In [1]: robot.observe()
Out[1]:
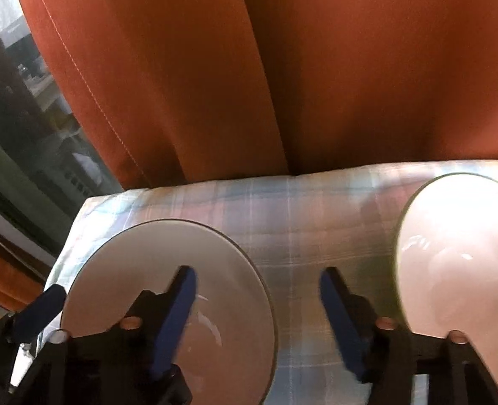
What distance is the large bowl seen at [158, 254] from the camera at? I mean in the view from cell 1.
Its depth is about 0.136 meters.
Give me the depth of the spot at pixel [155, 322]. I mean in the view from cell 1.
Roughly 0.075 meters.
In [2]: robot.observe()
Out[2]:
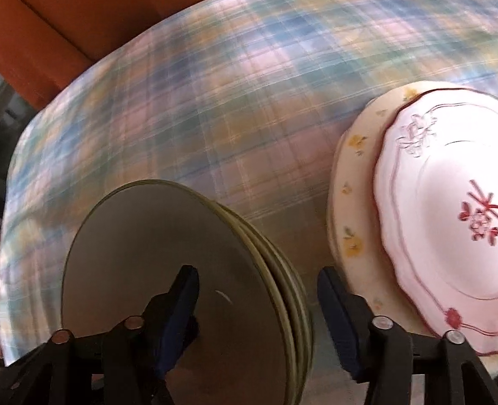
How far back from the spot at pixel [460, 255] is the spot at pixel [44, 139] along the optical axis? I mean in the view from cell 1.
The gap is 0.744 meters.
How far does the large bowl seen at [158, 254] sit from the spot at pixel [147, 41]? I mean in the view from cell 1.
Roughly 0.129 meters.
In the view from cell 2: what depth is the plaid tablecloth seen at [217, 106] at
The depth is 0.246 meters.
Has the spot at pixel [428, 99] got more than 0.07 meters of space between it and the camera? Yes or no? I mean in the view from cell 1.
Yes
